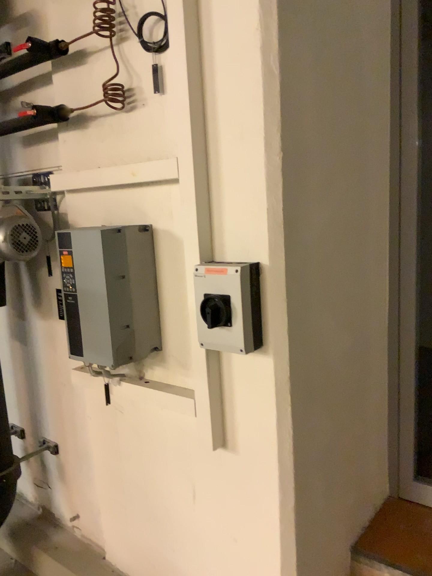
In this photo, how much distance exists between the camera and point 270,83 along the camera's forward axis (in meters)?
1.19

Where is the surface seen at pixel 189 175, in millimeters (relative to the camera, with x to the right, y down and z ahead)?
(-71, -289, 1298)

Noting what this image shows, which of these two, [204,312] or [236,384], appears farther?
[236,384]

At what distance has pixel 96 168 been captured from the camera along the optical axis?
1599 millimetres

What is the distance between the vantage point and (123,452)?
178 centimetres

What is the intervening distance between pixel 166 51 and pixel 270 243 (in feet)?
2.06

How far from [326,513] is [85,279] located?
3.53 feet

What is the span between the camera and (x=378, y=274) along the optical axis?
5.81ft

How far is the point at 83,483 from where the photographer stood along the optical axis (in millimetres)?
2078

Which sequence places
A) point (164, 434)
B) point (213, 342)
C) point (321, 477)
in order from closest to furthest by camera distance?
point (213, 342) < point (321, 477) < point (164, 434)

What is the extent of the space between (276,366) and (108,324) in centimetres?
52

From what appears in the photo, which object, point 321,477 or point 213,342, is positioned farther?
point 321,477

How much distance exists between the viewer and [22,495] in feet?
7.58

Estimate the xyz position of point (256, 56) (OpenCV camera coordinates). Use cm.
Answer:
(10, -56, 119)

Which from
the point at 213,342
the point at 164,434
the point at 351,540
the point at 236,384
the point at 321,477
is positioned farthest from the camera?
the point at 351,540

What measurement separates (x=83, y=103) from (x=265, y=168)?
766mm

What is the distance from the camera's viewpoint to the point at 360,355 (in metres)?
1.70

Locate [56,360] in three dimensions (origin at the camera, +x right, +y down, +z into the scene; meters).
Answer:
(-0.69, 0.34, 2.06)

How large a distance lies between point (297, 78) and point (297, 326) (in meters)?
0.67

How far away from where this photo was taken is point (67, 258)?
6.41 ft

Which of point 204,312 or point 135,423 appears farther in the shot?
point 135,423

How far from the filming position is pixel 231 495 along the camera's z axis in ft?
4.85

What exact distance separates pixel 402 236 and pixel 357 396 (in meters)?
0.64
